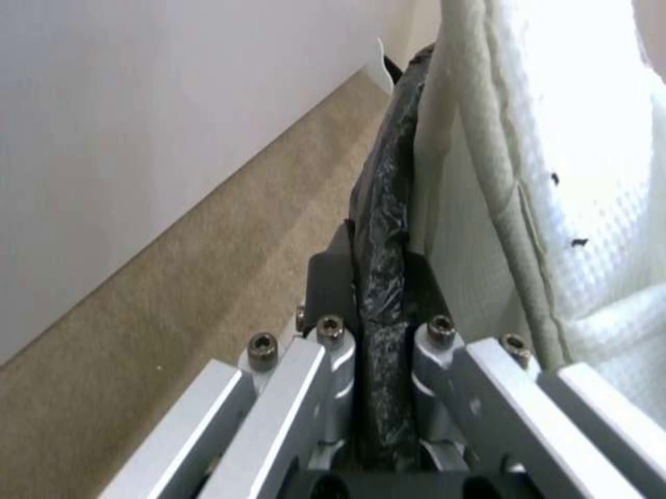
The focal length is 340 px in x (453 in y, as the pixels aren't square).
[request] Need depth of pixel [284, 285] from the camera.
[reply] I'd say 607mm.
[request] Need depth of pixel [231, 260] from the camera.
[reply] I'd say 578mm.
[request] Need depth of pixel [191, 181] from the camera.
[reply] I'd say 535mm.
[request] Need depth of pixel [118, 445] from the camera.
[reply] I'd say 384mm.
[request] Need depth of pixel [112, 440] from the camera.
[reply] I'd say 385mm.
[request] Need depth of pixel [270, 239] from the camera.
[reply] I'd say 645mm.
